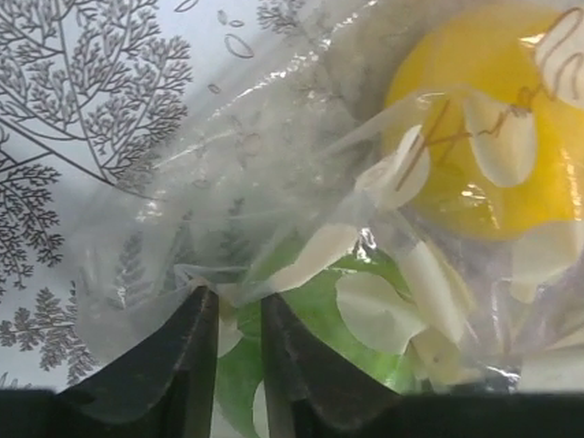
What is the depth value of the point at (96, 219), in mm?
152

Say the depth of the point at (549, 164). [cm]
16.5

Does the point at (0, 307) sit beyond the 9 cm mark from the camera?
Yep

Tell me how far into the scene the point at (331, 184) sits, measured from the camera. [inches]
7.8

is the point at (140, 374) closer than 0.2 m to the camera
Yep

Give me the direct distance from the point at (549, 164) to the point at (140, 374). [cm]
13.5

